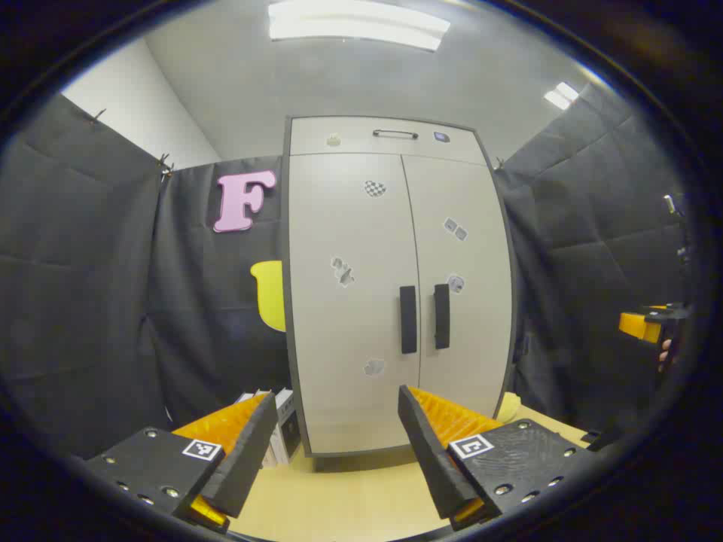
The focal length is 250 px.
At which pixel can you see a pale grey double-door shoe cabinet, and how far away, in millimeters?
[382,249], 512 millimeters

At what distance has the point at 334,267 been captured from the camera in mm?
495

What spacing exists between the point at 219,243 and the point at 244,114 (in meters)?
1.733

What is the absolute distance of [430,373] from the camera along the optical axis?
50.1 cm

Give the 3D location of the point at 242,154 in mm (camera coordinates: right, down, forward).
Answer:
(-1241, -1453, 2094)

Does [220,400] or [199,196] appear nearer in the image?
[220,400]

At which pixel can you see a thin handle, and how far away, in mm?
[395,133], 551 mm

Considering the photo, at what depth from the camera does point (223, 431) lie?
80 millimetres

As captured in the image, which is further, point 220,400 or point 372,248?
point 220,400

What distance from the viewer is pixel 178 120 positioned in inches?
44.21

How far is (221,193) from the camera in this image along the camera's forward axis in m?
1.005

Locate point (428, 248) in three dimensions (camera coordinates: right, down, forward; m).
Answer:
(0.151, -0.058, 0.526)

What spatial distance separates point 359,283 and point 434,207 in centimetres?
27.2

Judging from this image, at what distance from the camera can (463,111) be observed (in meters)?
1.759

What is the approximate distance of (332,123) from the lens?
0.529 meters

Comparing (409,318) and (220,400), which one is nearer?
(409,318)

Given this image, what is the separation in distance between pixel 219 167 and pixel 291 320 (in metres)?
1.115

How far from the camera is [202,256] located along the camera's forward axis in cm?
93.4

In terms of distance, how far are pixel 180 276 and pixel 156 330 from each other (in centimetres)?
32.7
